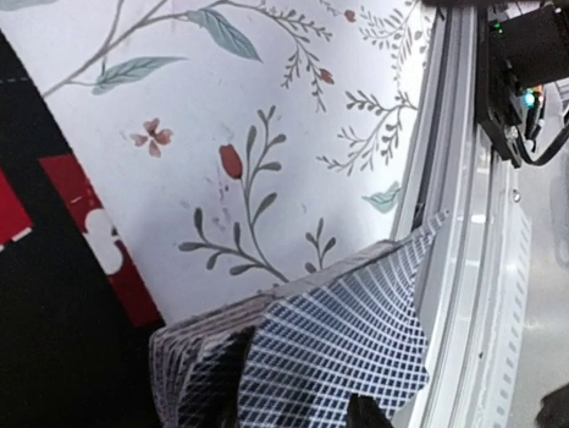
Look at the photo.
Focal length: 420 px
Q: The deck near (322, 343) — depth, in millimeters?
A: Roughly 102 mm
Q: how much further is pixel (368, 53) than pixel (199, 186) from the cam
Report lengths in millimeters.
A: Roughly 66 mm
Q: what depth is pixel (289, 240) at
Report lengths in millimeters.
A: Roughly 133 mm
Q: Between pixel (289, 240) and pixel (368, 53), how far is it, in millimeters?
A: Roughly 102 mm
